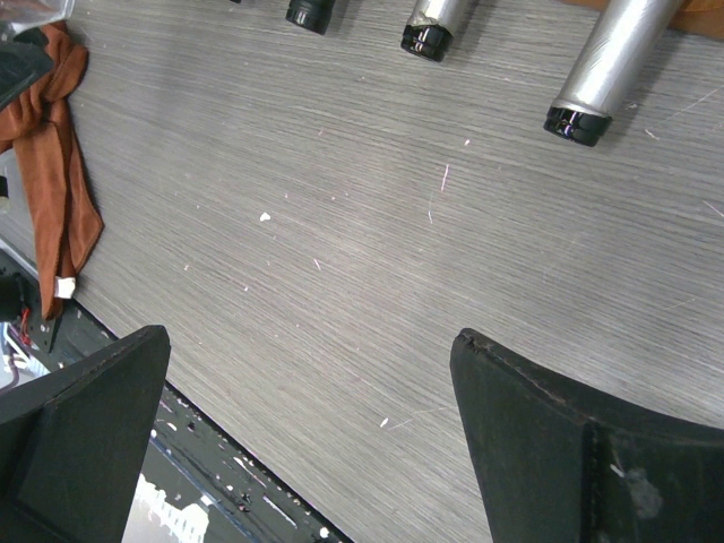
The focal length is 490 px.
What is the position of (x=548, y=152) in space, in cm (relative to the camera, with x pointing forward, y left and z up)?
(28.8, -10.4, 6.7)

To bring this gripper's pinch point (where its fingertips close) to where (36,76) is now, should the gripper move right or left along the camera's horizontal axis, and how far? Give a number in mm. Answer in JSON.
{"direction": "left", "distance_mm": 179}

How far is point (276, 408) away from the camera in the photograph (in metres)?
0.39

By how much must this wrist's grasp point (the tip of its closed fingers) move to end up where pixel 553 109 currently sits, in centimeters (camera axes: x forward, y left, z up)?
(10.5, -11.2, 10.1)

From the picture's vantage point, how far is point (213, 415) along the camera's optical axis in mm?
432

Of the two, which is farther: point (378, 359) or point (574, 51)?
point (378, 359)

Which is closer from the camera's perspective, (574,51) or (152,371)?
(152,371)

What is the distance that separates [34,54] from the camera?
270 millimetres

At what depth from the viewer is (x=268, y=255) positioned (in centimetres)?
39.5

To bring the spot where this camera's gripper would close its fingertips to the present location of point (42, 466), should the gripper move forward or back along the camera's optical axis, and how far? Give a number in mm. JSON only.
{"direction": "back", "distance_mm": 70}

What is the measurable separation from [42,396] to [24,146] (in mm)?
623

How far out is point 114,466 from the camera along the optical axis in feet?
0.35

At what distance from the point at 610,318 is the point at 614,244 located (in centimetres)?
3.9

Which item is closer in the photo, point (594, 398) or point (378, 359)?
point (594, 398)

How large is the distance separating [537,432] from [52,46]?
62.8 cm

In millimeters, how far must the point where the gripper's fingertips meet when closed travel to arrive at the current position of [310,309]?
228

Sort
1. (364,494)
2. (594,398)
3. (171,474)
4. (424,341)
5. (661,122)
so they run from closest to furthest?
(594,398) → (661,122) → (424,341) → (364,494) → (171,474)

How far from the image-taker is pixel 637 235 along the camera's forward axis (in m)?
0.27

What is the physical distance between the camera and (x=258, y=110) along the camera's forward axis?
39.9cm

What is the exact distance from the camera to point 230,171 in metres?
0.42

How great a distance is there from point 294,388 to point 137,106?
0.33 m

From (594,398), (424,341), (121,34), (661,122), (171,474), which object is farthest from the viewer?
(121,34)

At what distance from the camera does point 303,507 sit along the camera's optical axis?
1.251ft

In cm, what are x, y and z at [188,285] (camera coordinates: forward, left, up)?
(44.7, 16.4, -1.3)

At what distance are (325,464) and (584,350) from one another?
20.3 centimetres

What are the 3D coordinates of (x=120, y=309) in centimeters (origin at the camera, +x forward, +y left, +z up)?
(50.3, 26.0, -4.1)

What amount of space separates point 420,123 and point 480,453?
0.25 m
